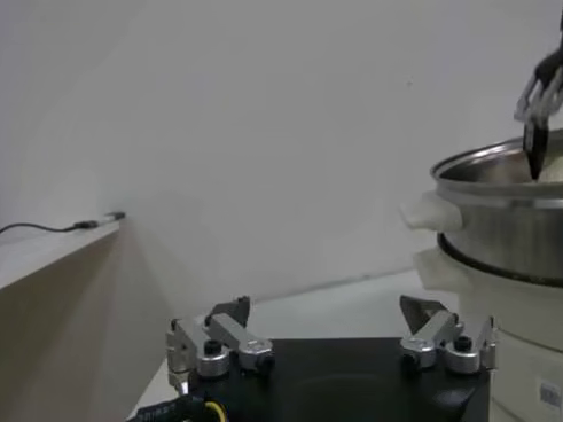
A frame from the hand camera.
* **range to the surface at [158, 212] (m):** 0.708
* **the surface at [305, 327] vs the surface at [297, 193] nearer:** surface at [305, 327]
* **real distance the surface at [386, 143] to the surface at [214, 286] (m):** 0.413
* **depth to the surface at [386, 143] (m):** 0.642
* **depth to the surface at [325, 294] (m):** 0.674
